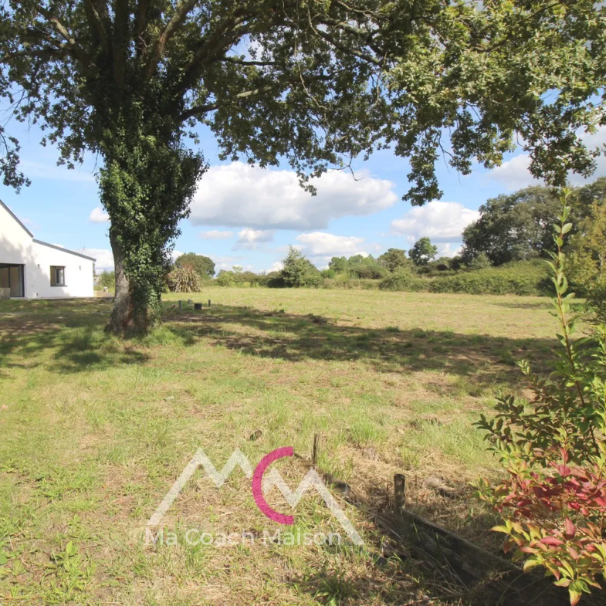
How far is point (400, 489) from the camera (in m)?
2.965
